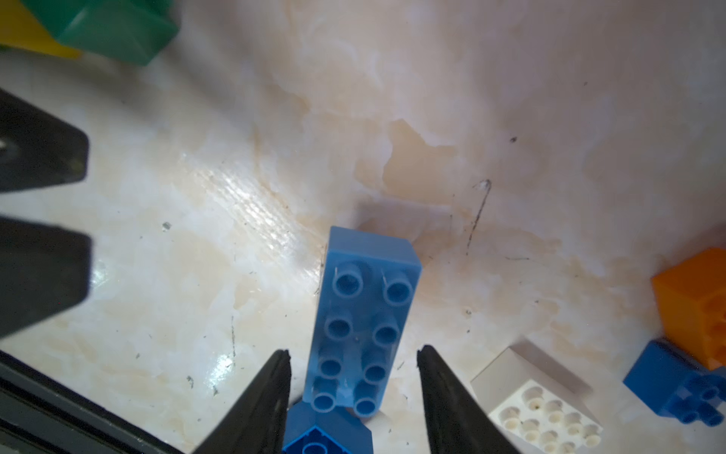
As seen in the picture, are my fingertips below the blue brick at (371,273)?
yes
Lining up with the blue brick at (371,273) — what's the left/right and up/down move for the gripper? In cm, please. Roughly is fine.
right 0 and up 4
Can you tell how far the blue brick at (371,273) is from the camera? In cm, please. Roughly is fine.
8
